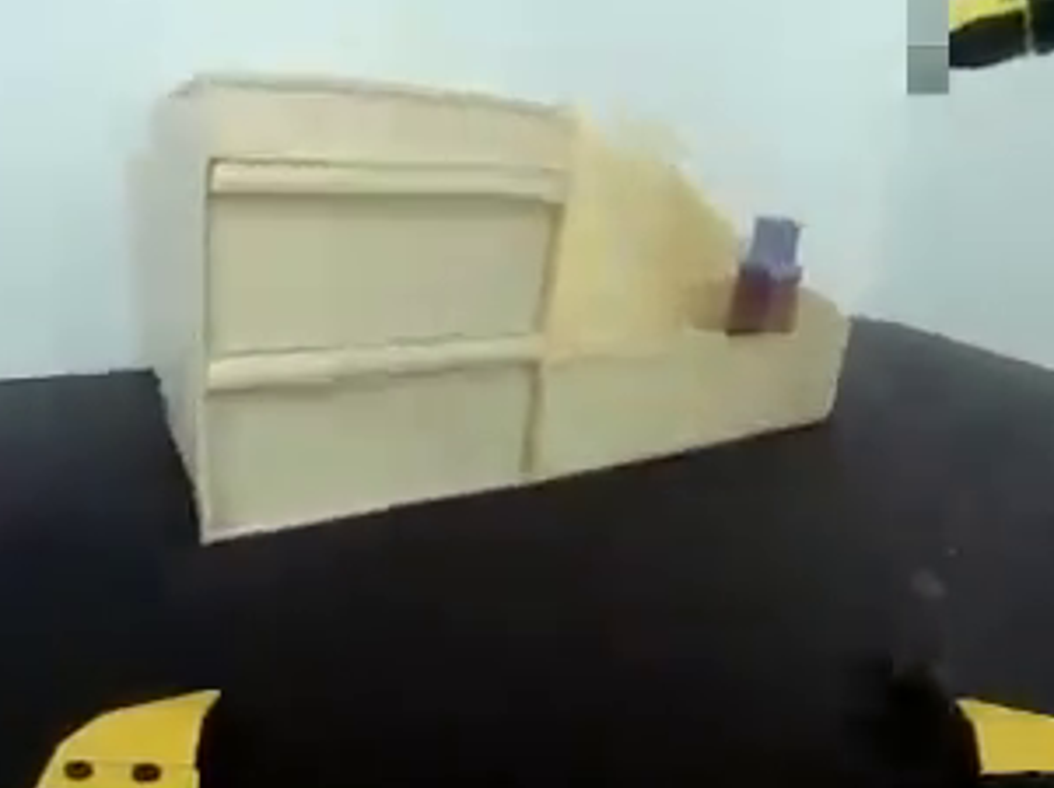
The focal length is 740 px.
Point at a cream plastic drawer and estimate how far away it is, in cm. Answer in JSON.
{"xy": [327, 257], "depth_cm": 22.2}
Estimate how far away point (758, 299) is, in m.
0.402
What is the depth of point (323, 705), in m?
0.161
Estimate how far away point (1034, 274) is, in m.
0.643
